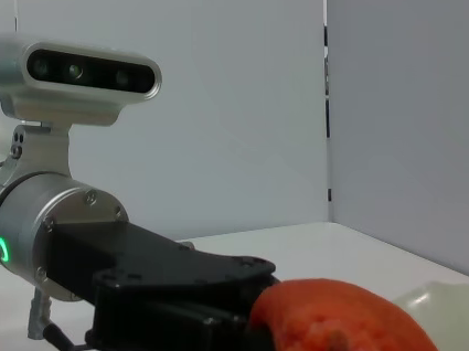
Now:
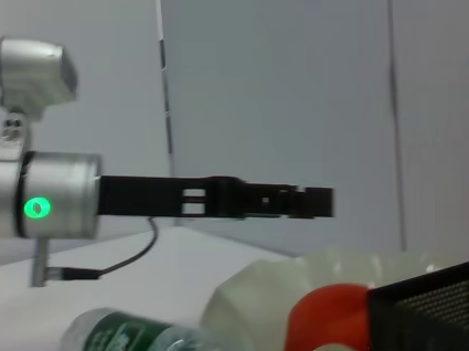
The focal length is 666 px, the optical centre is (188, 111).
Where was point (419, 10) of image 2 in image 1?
out of view
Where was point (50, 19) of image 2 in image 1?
out of view
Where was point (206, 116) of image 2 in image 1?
[371, 107]
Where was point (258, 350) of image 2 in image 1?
out of view
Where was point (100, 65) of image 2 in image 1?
[260, 47]
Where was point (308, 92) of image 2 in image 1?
out of view
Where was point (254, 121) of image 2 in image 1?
[428, 118]
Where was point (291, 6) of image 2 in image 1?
out of view
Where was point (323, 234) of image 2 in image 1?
out of view
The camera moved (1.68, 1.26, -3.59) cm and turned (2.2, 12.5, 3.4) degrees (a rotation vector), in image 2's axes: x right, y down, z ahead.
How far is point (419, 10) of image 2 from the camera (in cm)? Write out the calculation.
Same point in image 1: out of view, so can't triangulate
Estimated depth ≈ 59.1 cm
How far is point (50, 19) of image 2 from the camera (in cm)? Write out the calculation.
Same point in image 1: out of view, so can't triangulate
Estimated depth ≈ 86.9 cm
